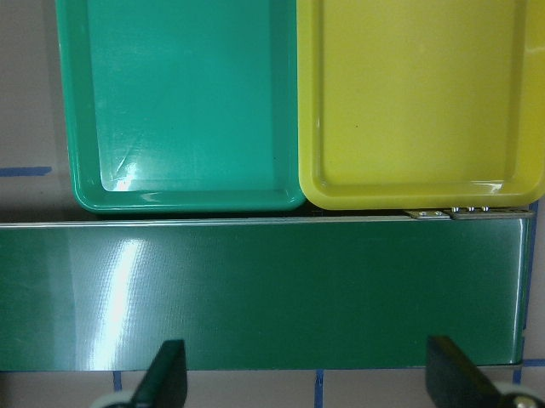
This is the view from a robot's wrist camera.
<question>what's the side-to-side gap from the fingers to the green tray at (180, 87)
(Unit: inches)</question>
<answer>4.4 inches to the left</answer>
<question>Is the yellow tray at (422, 91) on the gripper's right or left side?</question>
<answer>right</answer>
<question>Tell me the distance from the viewpoint to the yellow tray at (422, 91). (Unit: inches)</question>
<answer>16.6 inches</answer>
<question>Going 8 inches along the direction the fingers point: short of the green tray at (180, 87) still?</question>
<answer>yes</answer>
